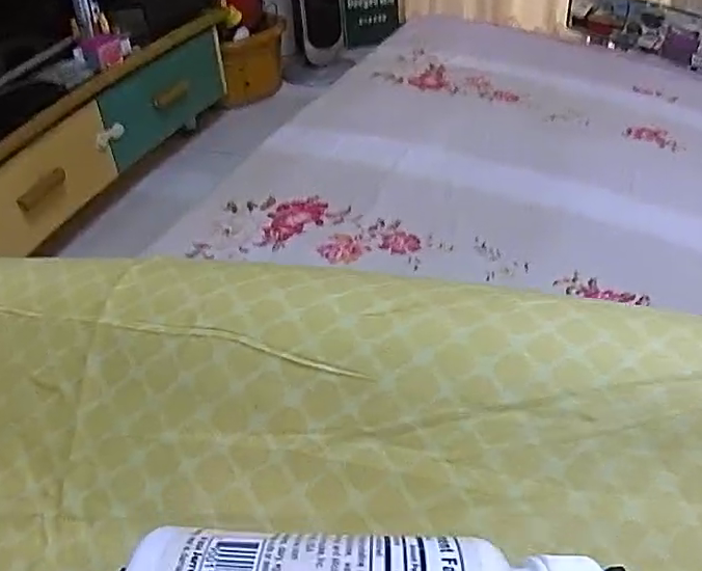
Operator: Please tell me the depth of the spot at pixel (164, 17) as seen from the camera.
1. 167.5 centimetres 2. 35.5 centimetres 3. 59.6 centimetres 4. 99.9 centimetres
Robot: 1. 167.5 centimetres
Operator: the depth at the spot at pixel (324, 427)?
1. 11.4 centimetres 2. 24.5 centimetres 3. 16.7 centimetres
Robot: 3. 16.7 centimetres
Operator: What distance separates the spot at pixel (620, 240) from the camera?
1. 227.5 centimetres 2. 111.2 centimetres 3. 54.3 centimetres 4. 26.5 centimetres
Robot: 2. 111.2 centimetres
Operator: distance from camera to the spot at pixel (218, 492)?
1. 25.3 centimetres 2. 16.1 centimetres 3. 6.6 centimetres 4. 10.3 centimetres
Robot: 2. 16.1 centimetres
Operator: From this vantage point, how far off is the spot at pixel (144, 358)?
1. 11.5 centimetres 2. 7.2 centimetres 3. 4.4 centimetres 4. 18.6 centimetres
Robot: 4. 18.6 centimetres
